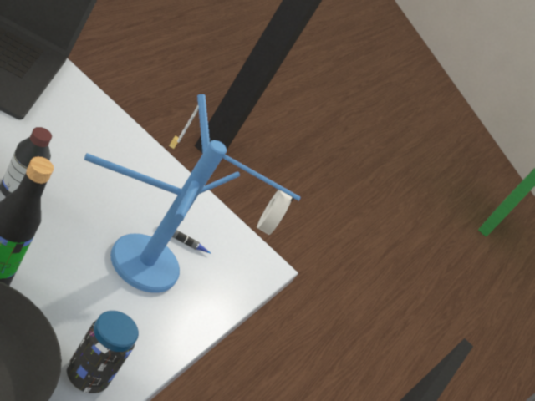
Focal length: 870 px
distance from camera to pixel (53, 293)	1.27 m
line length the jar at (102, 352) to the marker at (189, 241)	0.39 m
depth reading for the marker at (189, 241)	1.47 m
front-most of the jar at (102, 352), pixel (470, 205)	The jar at (102, 352)
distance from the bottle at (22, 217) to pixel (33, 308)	0.14 m
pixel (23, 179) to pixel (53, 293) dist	0.23 m
